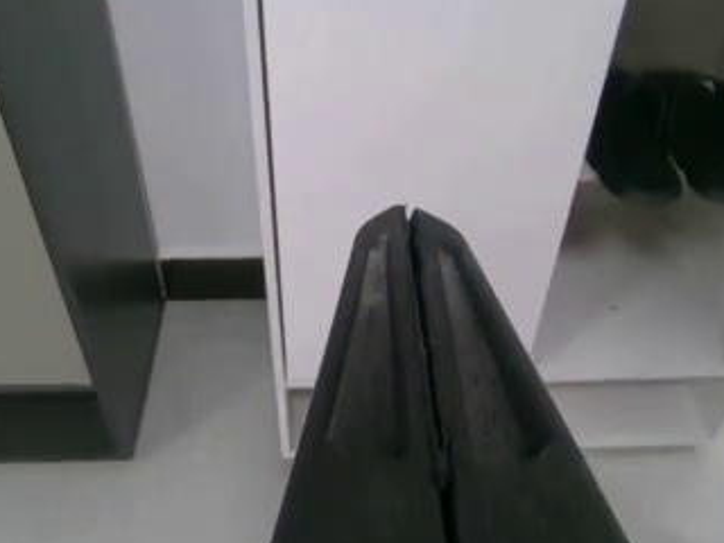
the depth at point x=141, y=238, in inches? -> about 33.3 inches
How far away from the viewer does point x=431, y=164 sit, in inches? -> about 21.6 inches
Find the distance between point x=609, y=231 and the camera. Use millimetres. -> about 858 millimetres
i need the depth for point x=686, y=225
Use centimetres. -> about 85.2 centimetres
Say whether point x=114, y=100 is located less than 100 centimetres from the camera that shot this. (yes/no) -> yes
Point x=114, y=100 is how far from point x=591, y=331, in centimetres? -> about 53.9 centimetres
